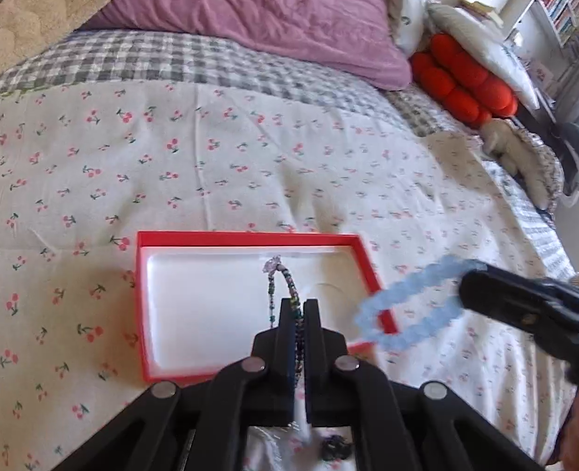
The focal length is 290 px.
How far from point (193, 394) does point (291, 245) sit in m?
0.162

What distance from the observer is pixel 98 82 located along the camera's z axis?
0.230 metres

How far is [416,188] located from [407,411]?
411 millimetres

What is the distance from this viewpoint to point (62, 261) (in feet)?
0.562

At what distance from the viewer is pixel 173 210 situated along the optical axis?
0.773ft

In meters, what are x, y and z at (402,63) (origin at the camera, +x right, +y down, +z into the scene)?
(0.300, -0.462, 0.627)

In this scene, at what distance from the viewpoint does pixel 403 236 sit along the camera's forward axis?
0.342m

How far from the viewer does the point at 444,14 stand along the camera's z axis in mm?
613

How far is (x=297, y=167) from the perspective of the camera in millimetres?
337

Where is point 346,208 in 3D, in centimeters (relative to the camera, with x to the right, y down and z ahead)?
(6.4, -3.0, 31.7)

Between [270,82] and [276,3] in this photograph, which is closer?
[270,82]

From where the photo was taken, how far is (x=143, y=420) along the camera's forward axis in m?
0.053

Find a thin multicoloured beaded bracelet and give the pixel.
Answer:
(285, 281)

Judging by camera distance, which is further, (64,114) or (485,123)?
(485,123)

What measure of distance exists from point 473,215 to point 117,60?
1.981 feet

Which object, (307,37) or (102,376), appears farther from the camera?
(307,37)

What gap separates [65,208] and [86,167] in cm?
4.7

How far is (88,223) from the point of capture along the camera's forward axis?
196mm
